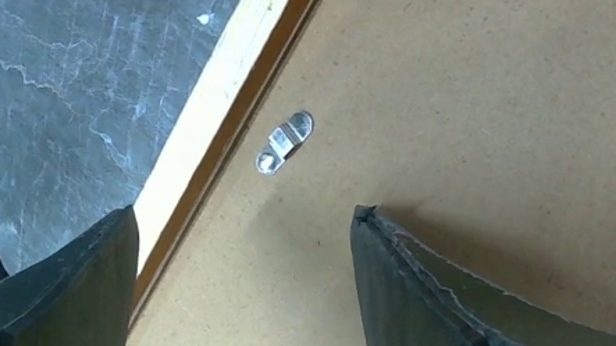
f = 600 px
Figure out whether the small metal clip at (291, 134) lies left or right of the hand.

right

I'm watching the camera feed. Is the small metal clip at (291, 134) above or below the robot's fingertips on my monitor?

above

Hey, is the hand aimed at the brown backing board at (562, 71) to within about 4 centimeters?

no

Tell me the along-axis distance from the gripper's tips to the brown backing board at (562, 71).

1.1 centimeters

